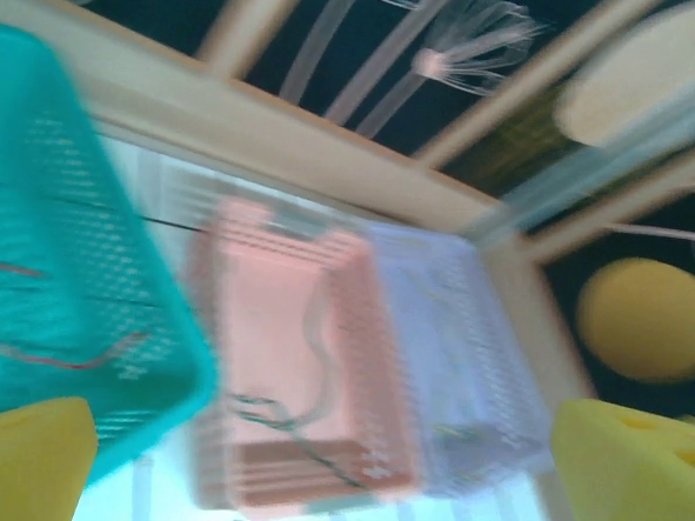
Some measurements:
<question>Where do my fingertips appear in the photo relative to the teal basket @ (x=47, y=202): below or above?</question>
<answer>below</answer>
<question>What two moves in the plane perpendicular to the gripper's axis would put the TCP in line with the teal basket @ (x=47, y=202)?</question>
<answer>left by 0.248 metres, then down by 0.075 metres</answer>
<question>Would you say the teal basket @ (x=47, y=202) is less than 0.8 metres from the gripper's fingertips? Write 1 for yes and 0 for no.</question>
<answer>1</answer>
